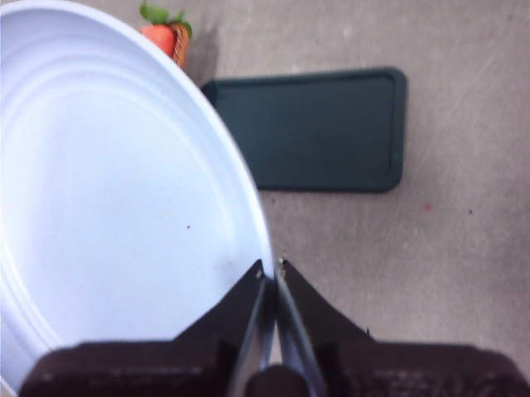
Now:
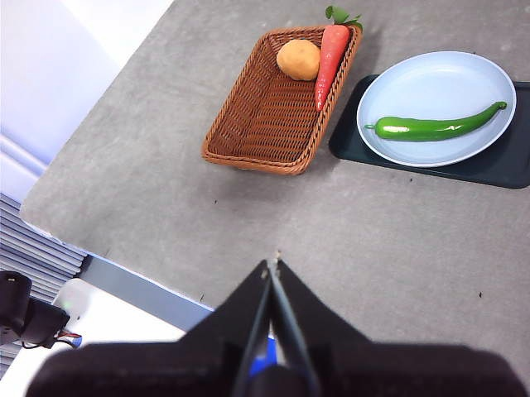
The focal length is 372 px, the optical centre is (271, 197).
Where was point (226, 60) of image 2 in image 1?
hidden
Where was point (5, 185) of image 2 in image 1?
out of view
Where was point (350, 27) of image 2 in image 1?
[174, 28]
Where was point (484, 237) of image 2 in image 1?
[359, 258]
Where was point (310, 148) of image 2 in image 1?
hidden
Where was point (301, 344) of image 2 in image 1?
on the gripper
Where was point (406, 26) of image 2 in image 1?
[242, 20]
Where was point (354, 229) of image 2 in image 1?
hidden
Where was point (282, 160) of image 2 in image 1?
hidden
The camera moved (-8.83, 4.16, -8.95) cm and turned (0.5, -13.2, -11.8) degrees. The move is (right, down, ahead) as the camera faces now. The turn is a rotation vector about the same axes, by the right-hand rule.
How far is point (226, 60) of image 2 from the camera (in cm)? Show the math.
Same point in image 1: hidden, so can't triangulate
Depth ≈ 76.9 cm
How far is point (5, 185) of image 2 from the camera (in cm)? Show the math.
Same point in image 1: out of view, so can't triangulate
Depth ≈ 133.7 cm
